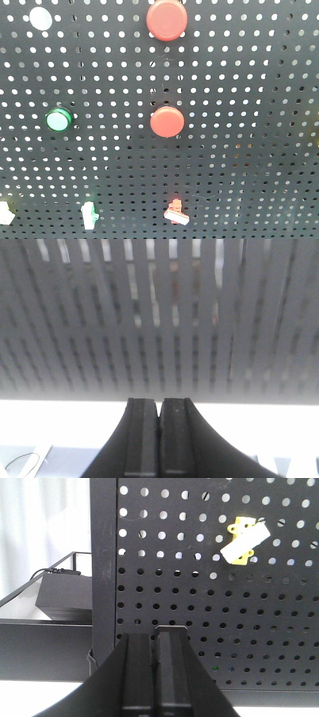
what is distance of the surface at <315, 510> to the camera
Use centimeters. Just the number.

19.8

am i right that the black box near <65, 598> is further from camera than the surface at <73, 544>
Write 1 for yes and 0 for no.

0

Relative to the camera, is the surface at <11, 569> nearer than the surface at <254, 514>? Write 1 for yes and 0 for no.

0

does the surface at <54, 548> sit further than 40 centimetres away from the lens
Write 1 for yes and 0 for no.

1

how far away is the black box near <65, 598> from the surface at <249, 522>
Use centimeters. Just the number.

19.5

